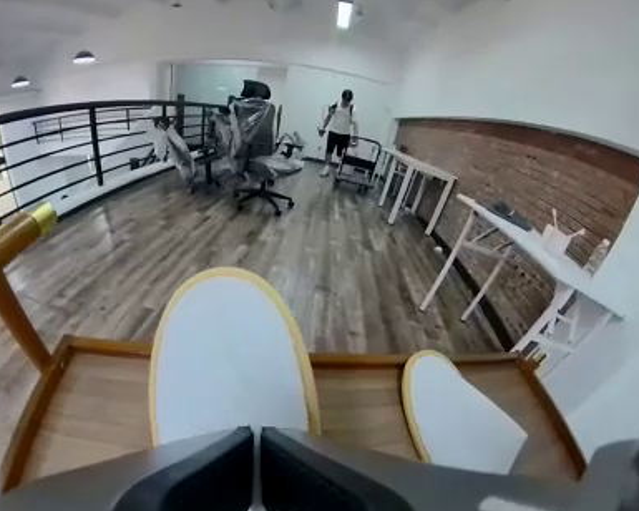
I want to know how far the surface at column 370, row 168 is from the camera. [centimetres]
395.3 cm
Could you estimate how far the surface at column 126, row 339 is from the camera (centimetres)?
85.6 cm
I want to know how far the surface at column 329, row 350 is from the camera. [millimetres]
1149 mm
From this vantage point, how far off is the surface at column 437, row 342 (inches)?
56.4 in
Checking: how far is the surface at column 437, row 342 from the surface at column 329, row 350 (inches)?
28.3 in
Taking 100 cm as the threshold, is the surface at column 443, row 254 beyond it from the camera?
yes
